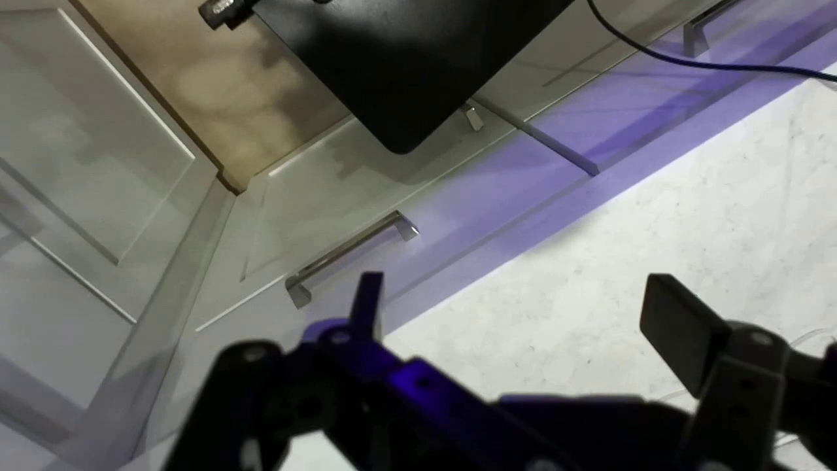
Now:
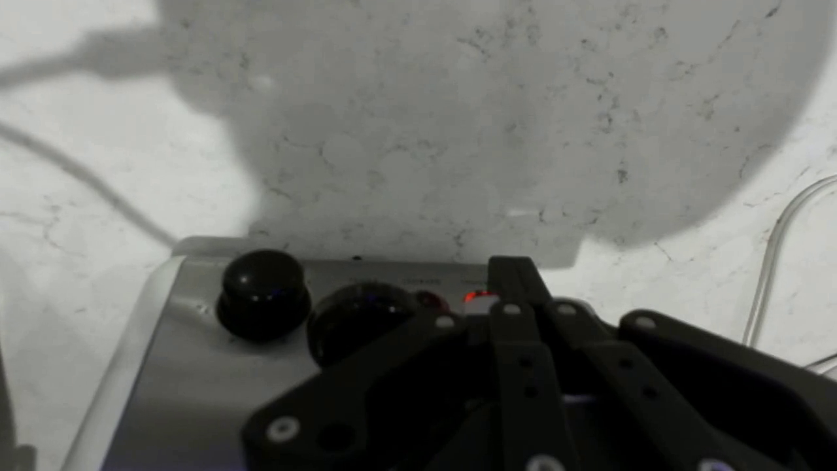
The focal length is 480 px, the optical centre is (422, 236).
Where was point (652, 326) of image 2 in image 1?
on the gripper
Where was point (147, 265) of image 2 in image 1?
out of view
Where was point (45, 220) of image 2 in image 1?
out of view
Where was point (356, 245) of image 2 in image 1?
out of view
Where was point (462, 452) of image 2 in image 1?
on the gripper
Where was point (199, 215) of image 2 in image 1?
out of view
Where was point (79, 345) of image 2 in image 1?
out of view
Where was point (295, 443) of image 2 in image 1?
on the gripper
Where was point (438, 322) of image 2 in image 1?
on the gripper
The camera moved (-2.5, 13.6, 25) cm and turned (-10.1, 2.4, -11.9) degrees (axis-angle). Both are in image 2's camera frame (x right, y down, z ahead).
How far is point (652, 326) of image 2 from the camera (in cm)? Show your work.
In image 1: it moves with the camera, so can't triangulate
Estimated depth ≈ 11.7 cm
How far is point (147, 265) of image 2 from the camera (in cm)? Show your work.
In image 1: out of view, so can't triangulate
Estimated depth ≈ 20.9 cm
